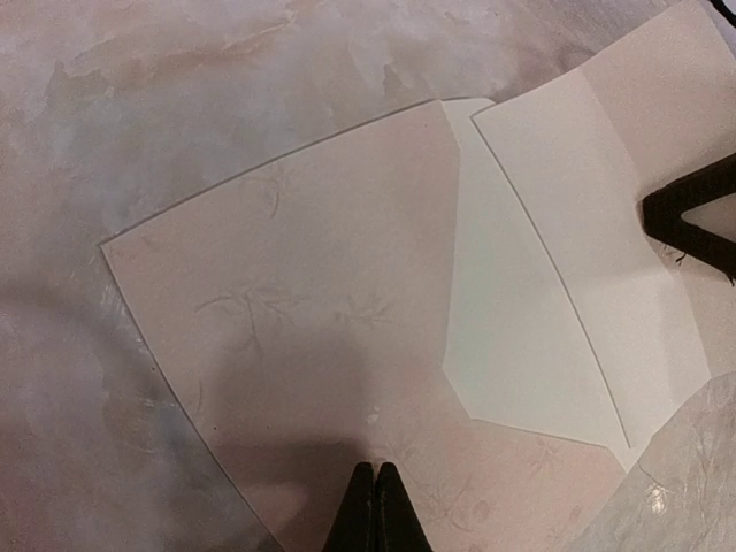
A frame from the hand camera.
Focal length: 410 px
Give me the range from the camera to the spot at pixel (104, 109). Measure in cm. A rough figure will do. roughly 9 cm
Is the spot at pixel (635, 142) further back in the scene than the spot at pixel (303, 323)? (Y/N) Y
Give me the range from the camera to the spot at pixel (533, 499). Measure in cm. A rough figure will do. roughly 11 cm
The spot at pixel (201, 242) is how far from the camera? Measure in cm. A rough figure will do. roughly 10 cm
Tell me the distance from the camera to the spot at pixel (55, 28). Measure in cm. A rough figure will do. roughly 9 cm
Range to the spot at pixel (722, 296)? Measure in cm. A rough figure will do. roughly 12 cm
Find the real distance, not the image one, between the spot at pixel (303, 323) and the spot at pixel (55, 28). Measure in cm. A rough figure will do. roughly 13 cm
